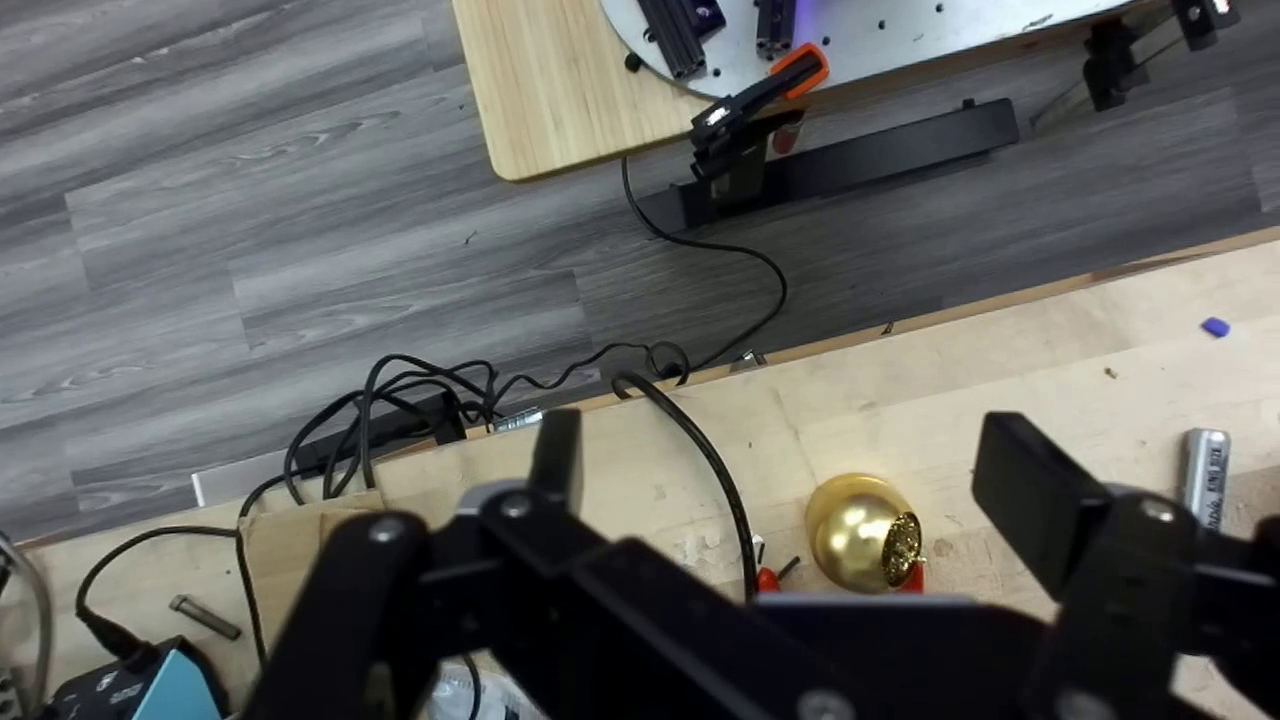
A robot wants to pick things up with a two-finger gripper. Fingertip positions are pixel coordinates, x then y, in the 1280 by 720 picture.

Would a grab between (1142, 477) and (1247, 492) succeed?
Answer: Yes

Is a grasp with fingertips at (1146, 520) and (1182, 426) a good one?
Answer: No

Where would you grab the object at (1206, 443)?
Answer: [[1163, 462], [1231, 470]]

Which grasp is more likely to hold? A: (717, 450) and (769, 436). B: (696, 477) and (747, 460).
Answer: B

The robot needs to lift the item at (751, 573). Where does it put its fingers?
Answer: [[707, 488], [747, 470]]

